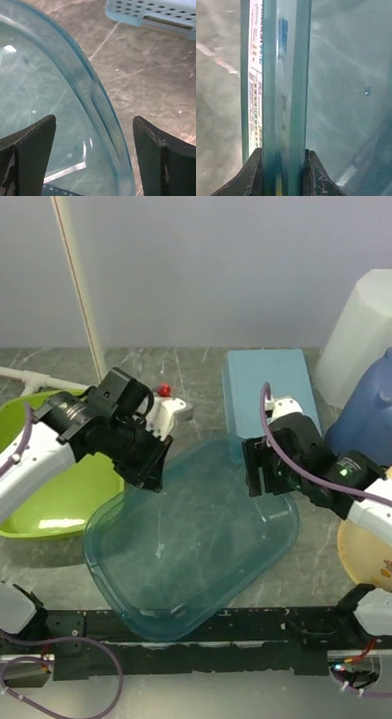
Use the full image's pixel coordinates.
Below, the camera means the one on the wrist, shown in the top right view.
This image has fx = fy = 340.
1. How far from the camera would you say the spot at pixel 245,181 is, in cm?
10.2 centimeters
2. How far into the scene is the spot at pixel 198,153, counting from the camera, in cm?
34.6 centimeters
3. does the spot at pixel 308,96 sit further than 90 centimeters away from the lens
nope
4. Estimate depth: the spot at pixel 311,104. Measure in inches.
14.2 inches
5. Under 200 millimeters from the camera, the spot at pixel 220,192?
yep
